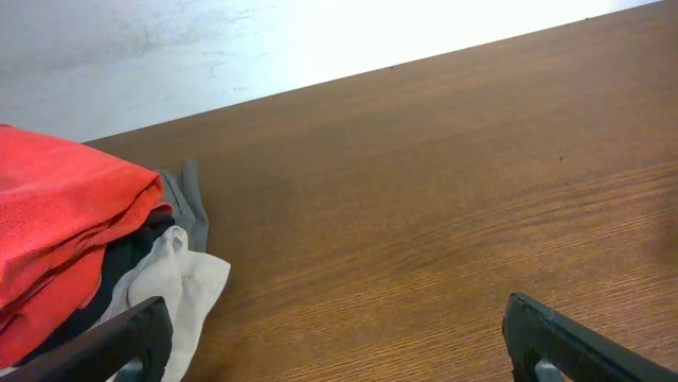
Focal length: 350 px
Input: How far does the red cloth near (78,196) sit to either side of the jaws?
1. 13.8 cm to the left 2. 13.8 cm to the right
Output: 1. 13.8 cm to the left
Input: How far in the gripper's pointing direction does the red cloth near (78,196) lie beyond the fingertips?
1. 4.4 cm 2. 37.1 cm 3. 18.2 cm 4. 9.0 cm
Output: 4. 9.0 cm
